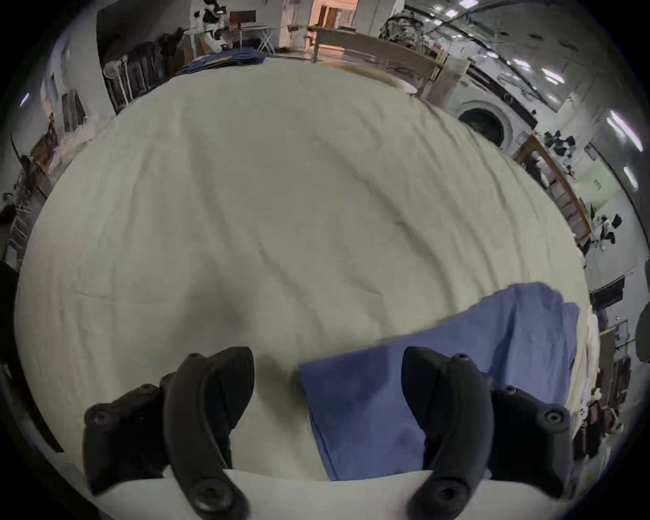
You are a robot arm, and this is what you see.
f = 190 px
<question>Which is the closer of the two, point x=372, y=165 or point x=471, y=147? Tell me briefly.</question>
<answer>That's point x=372, y=165.</answer>
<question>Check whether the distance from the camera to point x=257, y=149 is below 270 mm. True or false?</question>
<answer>True.</answer>
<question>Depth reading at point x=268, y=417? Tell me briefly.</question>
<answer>101 mm from the camera.</answer>
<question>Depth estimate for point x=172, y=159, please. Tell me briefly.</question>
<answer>Around 163 mm.</answer>
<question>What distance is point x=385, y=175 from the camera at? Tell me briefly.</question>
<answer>About 202 mm.</answer>
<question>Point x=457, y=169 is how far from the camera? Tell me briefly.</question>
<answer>It's about 256 mm away.</answer>
